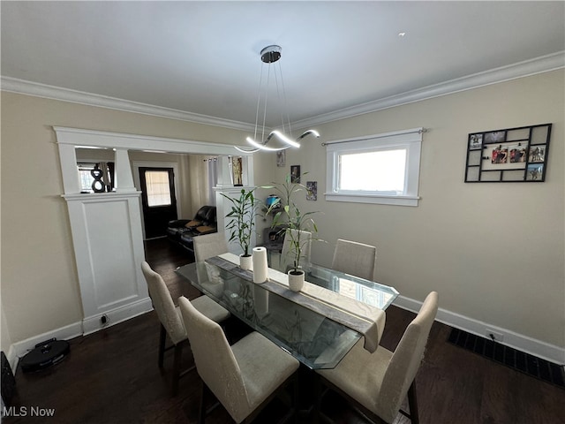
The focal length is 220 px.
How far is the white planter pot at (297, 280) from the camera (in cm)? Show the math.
Endpoints: (296, 269), (296, 291)
Real span ≈ 17.2 cm
Span in pixels = 291 − 269 = 22 px
Depth = focal length × real span ÷ span in pixels = 220 × 17.2 ÷ 22 = 172.0 cm
